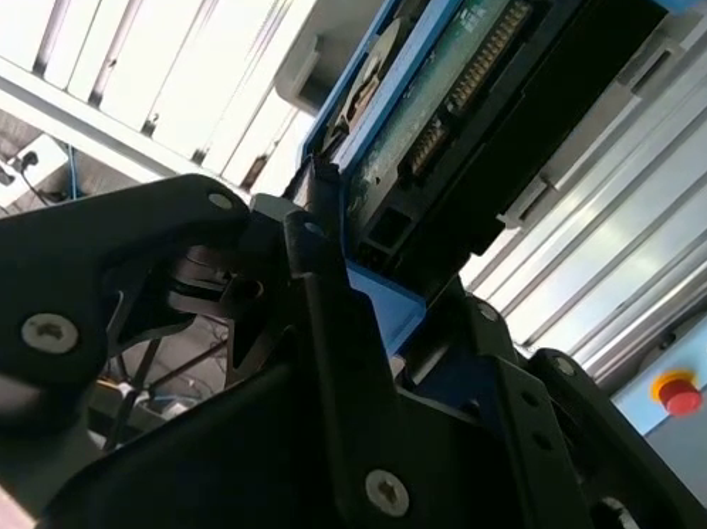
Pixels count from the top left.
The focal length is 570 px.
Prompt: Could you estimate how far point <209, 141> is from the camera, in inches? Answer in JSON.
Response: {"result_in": 15.8}

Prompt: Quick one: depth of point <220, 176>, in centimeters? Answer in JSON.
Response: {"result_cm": 41.4}

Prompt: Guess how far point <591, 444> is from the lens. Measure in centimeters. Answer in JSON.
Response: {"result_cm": 10.8}

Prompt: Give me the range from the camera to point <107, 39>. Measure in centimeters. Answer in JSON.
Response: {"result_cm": 36.1}

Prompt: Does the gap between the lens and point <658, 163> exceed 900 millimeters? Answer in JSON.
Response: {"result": false}

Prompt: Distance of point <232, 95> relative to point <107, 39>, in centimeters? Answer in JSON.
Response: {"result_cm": 8.8}

